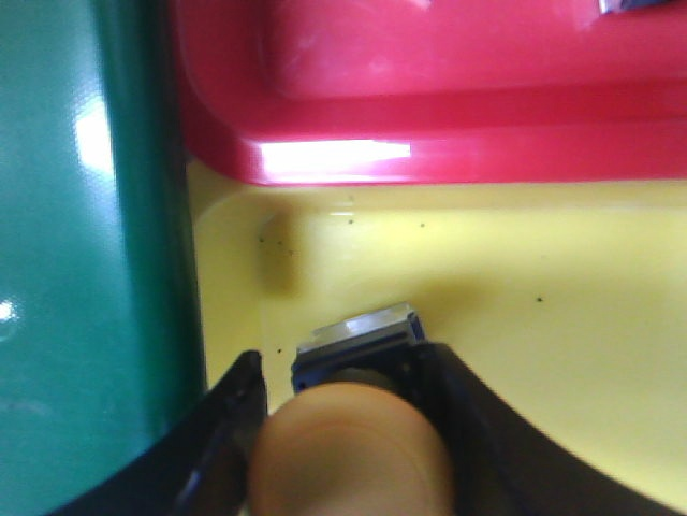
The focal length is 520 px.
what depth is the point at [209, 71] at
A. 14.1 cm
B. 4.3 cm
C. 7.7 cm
A. 14.1 cm
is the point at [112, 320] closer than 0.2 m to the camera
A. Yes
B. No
A. Yes
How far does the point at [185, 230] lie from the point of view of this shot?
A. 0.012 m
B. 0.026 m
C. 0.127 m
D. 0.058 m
C. 0.127 m
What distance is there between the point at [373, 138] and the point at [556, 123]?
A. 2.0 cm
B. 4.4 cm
B. 4.4 cm
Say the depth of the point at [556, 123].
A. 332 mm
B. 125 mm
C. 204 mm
B. 125 mm
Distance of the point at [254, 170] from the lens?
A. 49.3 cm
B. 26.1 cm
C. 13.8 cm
C. 13.8 cm
